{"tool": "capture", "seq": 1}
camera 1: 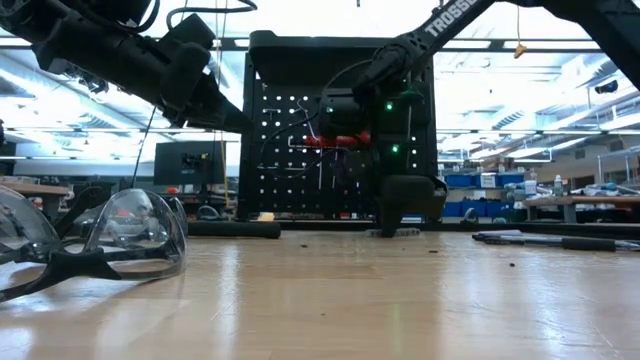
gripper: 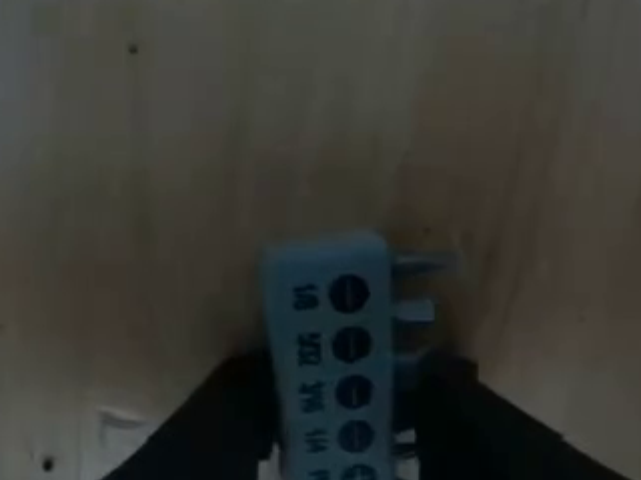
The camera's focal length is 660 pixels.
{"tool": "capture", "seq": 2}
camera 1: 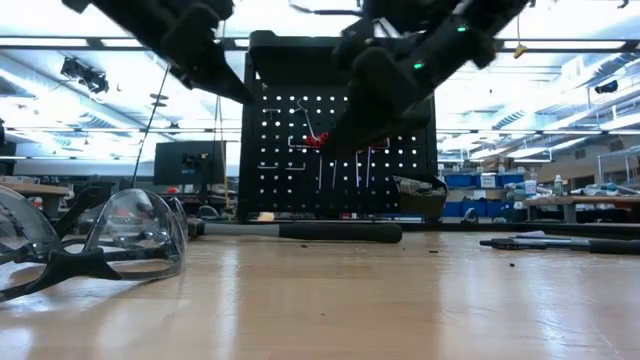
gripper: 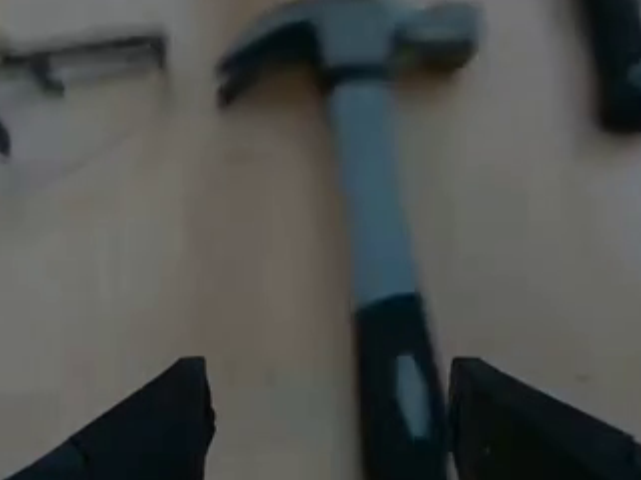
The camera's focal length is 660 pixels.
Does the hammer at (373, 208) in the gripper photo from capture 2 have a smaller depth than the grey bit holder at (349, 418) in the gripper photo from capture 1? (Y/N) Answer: N.
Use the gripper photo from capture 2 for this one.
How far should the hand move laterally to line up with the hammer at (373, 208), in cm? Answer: 2.7 to the right
